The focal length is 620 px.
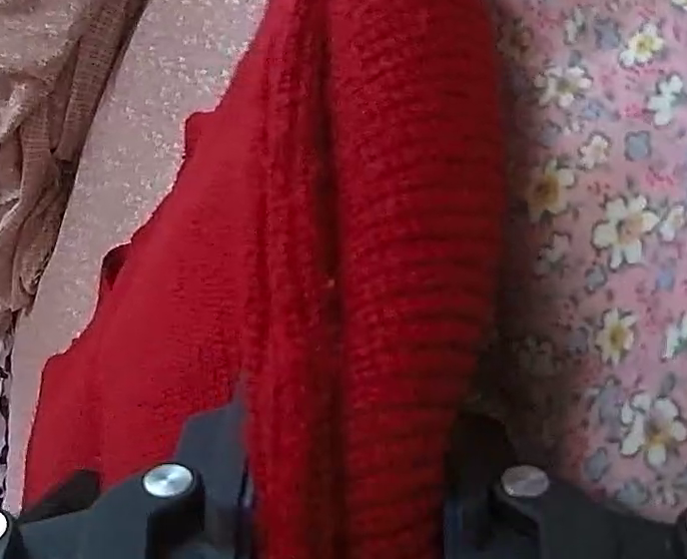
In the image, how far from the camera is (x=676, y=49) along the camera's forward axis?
0.090m

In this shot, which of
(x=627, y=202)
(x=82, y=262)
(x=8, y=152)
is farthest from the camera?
(x=8, y=152)

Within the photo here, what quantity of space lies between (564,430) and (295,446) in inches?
1.89

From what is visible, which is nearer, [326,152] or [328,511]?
[328,511]

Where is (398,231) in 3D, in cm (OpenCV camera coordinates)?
(0.9, -0.7, 9.7)

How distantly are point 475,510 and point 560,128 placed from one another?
0.071 metres

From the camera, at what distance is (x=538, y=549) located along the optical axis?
0.073 m

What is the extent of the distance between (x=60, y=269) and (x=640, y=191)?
0.649 metres

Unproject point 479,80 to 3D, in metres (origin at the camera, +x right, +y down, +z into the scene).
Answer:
(0.025, -0.036, 0.106)

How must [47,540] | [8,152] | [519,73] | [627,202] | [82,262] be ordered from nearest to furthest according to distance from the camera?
1. [47,540]
2. [627,202]
3. [519,73]
4. [82,262]
5. [8,152]

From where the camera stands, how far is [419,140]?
0.327 feet

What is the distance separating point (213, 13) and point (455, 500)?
31.9cm

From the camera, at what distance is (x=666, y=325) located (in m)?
0.088

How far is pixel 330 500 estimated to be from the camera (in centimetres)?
8.8

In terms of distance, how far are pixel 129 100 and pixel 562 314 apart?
446 mm

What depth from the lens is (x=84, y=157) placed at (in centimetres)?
58.9

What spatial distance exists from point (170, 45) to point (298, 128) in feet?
1.114

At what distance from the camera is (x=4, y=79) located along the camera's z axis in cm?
53.5

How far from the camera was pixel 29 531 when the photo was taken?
0.078 metres

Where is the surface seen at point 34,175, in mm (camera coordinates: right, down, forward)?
(-355, -111, 635)

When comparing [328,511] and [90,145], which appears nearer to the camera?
[328,511]

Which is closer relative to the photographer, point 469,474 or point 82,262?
point 469,474

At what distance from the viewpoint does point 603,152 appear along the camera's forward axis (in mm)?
101
